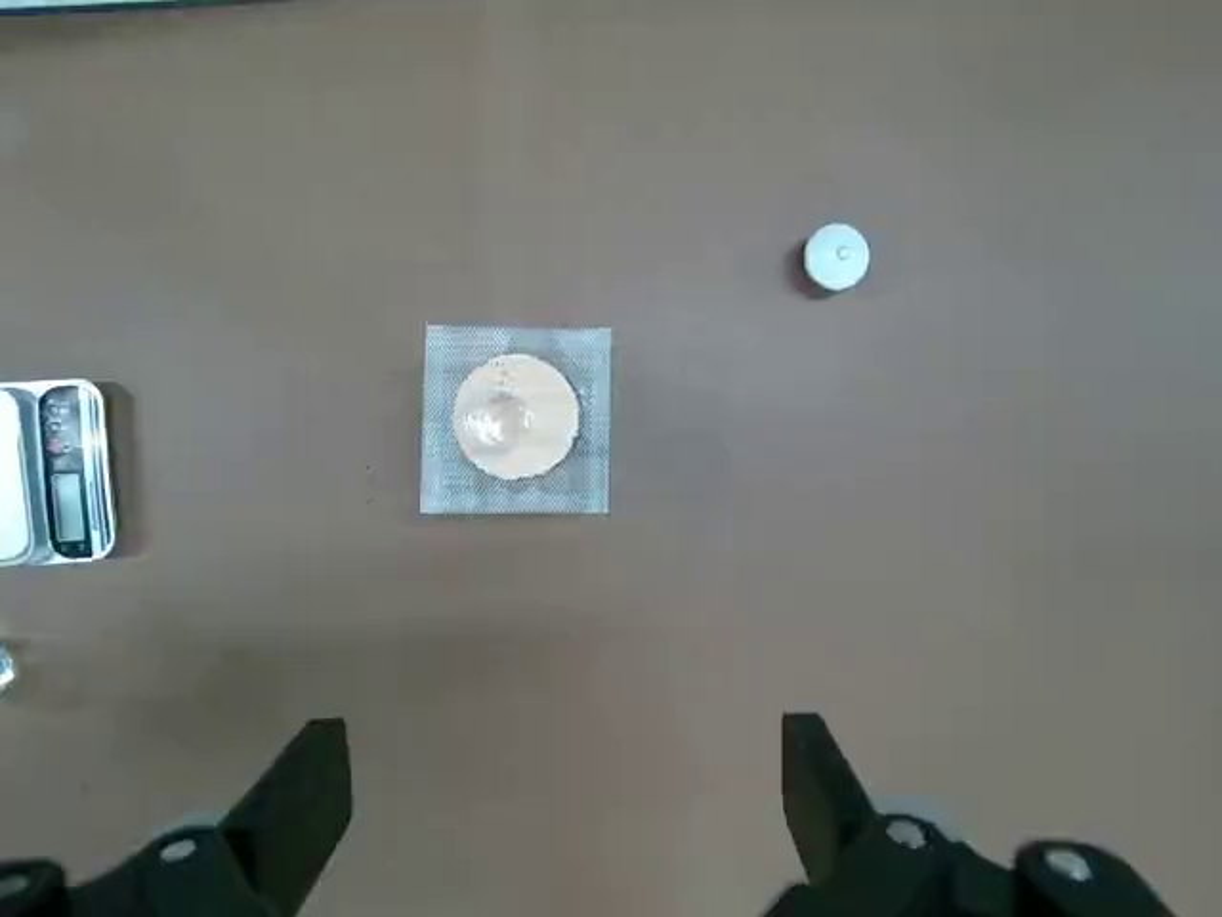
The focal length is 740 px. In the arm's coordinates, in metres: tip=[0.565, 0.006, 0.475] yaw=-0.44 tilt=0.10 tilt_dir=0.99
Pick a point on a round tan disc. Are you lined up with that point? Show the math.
Round tan disc: at (516, 405)
Going straight down, the gripper lands at: (598, 515)
Error right in the picture ≈ -0.052 m
Error up in the picture ≈ 0.085 m
Picture right, in the arm's axes = (cos(yaw), sin(yaw)) = (cos(-0.44), sin(-0.44)) = (0.905, -0.426)
Picture up, in the arm's axes = (-sin(yaw), cos(yaw)) = (0.426, 0.905)
Move = error right × picture right + error up × picture up = -0.052 × (0.905, -0.426) + 0.085 × (0.426, 0.905) = (-0.011, 0.099) m
Target = tip + move = (0.565, 0.006) + (-0.011, 0.099) = (0.554, 0.105) m
Distance to move = √((-0.011)² + 0.099²) = 0.100 m
Lined up (within 0.02 m)? 0.100 ≥ 0.02, so no
